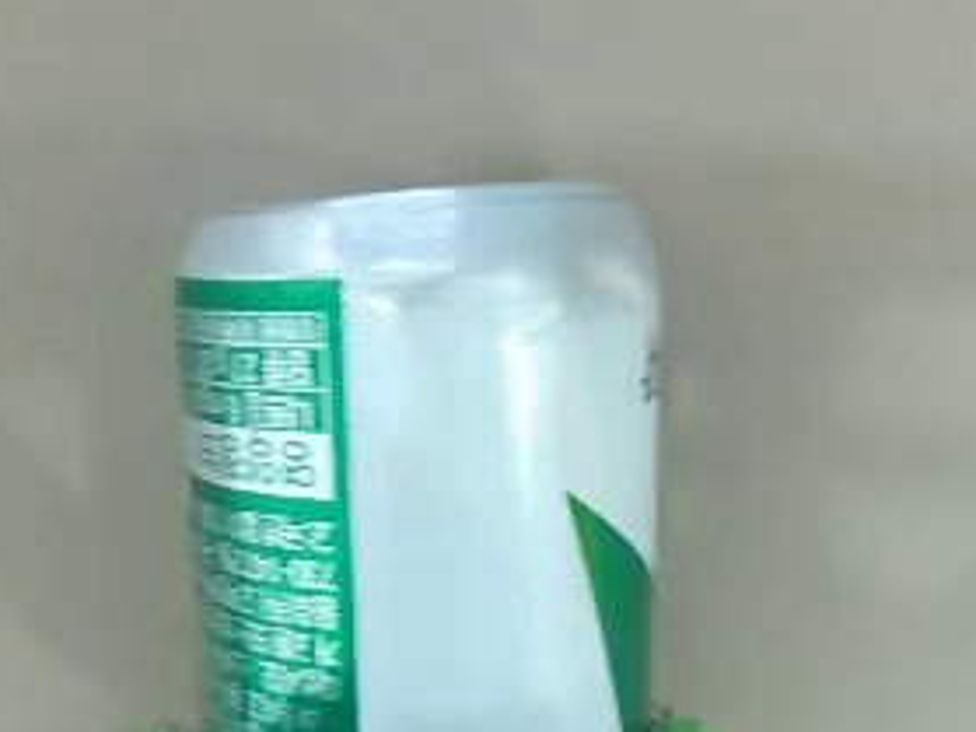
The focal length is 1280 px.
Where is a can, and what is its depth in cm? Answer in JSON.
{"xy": [421, 369], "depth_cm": 11.3}
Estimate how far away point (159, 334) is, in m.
0.17
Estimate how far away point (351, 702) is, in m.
0.12
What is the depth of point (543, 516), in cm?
11.6
